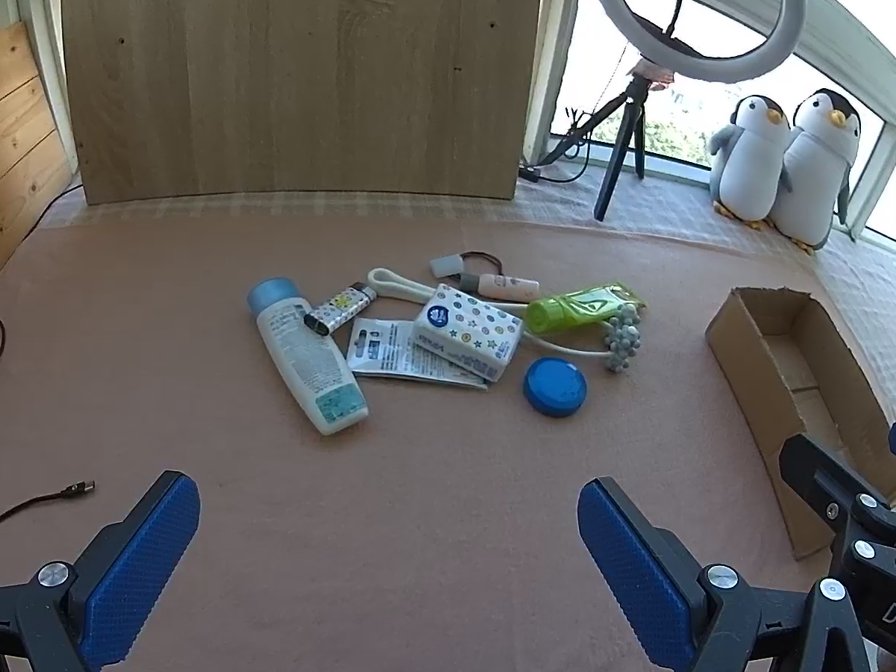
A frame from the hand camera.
1. If this photo were flipped vertically, which side of the white lotion bottle at (310, 361) would the round blue lid at (555, 385) appear on, right or left?
Right
2. Would a gripper entering from the right border of the photo reach the wooden board at (294, 22) sooner than one entering from the left border?
No
3. To get the dotted tissue pack at (455, 325) sliding toward the white lotion bottle at (310, 361), which side of it do I hit, right or left, camera view?
Right
